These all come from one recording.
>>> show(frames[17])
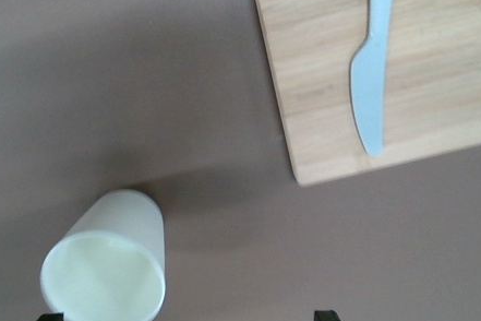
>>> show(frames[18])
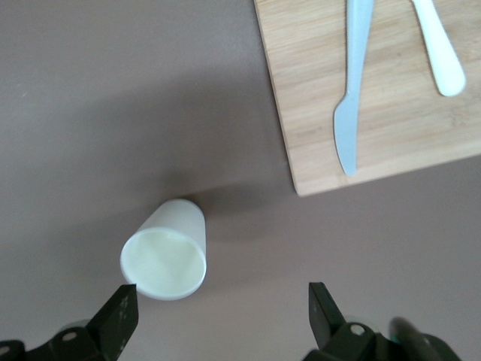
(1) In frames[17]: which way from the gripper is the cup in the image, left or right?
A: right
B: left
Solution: B
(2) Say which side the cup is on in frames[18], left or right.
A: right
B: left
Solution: B
